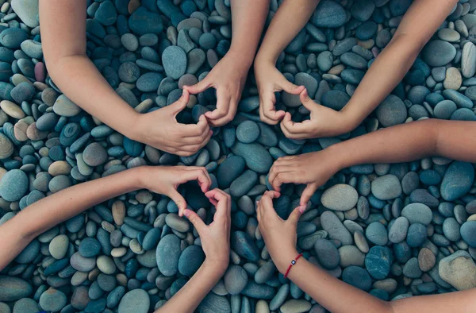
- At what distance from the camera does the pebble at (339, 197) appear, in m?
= 1.000
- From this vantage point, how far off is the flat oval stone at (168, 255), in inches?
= 38.4
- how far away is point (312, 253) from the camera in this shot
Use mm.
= 997
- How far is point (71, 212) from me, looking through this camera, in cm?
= 98.8
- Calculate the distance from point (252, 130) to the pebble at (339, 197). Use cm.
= 17.2
